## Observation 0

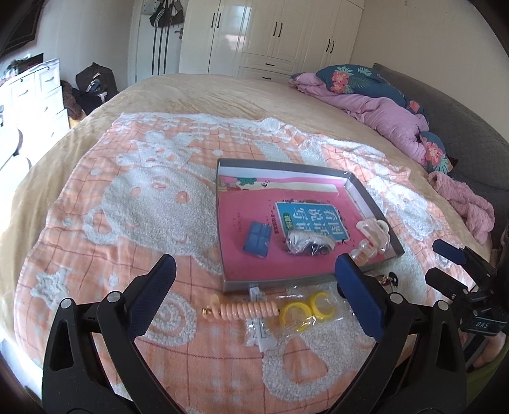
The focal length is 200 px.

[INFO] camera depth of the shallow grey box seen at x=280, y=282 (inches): 8
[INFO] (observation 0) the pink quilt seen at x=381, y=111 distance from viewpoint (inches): 37
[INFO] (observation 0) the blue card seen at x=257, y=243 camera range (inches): 9
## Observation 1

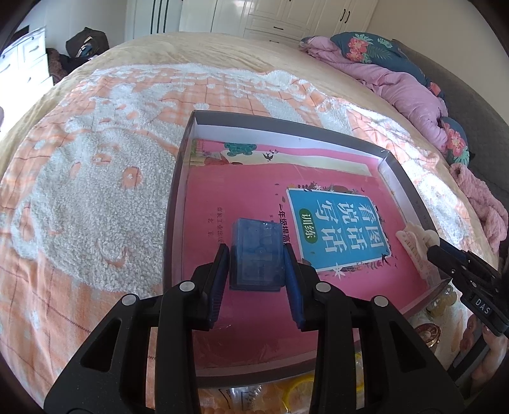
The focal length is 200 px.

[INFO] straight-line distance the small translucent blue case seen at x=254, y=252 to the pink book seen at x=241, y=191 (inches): 3
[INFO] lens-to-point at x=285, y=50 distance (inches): 39
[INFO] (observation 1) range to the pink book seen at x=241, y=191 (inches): 7
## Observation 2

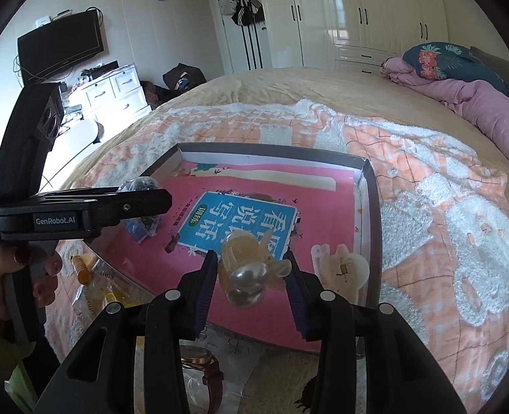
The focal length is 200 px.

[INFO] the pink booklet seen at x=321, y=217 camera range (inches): 9
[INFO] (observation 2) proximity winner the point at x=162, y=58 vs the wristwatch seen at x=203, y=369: wristwatch seen at x=203, y=369
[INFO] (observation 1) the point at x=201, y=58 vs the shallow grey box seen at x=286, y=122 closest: shallow grey box seen at x=286, y=122
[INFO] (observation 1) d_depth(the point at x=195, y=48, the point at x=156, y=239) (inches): 16
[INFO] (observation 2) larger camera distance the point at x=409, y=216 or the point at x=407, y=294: point at x=409, y=216
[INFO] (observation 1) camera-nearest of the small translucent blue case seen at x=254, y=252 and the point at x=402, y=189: small translucent blue case seen at x=254, y=252
